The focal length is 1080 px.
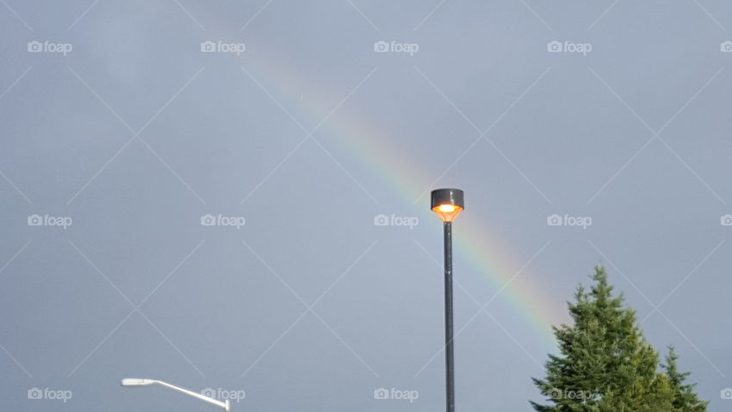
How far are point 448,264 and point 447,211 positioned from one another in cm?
75

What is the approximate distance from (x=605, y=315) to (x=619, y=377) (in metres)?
2.85

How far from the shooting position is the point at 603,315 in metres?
48.2

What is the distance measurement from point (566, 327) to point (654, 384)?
721cm

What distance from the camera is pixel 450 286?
15.0m

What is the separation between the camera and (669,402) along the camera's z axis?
4960 centimetres

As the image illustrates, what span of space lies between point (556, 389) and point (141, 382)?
2224cm

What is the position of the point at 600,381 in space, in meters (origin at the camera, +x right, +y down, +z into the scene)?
(10.17, 7.58, 46.92)

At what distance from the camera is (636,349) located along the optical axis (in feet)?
162

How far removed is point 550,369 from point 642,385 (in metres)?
4.68

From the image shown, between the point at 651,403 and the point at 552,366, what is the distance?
5.08 meters

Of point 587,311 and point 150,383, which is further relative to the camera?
point 587,311

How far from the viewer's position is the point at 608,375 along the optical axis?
47.0m

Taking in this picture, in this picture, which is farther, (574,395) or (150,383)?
(574,395)

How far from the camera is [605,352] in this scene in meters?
47.4

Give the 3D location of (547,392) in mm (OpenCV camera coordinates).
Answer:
(7929, 8158, 47450)

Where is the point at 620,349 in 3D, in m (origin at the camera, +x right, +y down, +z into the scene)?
(11.37, 6.42, 48.33)

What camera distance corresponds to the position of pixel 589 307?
4799cm

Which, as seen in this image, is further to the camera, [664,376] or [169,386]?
[664,376]

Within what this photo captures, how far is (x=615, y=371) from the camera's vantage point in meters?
47.3

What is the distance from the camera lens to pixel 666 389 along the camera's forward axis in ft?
167
